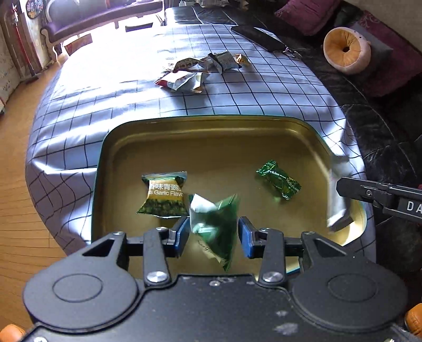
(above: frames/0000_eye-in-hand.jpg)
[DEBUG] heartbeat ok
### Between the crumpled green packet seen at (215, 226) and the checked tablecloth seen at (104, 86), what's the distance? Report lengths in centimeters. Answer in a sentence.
It's about 35.3 centimetres.

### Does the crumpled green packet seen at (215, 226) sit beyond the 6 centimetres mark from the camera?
yes

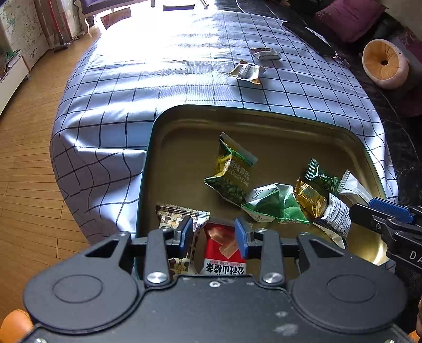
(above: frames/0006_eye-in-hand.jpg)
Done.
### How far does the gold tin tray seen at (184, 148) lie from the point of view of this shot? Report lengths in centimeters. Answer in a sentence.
The gold tin tray seen at (184, 148) sits about 23.4 centimetres away.

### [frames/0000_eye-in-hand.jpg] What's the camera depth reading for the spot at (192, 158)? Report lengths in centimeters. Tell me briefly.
Estimated at 25.3 centimetres.

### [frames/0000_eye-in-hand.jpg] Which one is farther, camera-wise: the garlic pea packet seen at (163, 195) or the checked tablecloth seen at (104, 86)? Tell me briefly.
Probably the checked tablecloth.

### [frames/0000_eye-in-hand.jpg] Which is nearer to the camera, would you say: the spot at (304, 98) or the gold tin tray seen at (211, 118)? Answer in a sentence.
It's the gold tin tray seen at (211, 118).

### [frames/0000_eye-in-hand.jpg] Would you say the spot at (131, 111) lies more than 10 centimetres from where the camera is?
yes

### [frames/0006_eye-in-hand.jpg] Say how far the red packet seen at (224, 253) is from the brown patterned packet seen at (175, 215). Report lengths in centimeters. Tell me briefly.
Just about 5.8 centimetres.

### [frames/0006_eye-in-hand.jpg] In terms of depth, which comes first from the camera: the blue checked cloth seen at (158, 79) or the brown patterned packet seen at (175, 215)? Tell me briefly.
The brown patterned packet, by the look of it.

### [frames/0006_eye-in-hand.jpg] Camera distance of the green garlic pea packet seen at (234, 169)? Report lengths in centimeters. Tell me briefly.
Roughly 19.7 centimetres from the viewpoint.

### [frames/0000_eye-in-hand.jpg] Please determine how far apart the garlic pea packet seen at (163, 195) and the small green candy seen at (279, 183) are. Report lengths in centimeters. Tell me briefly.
Straight line: 14.3 centimetres.

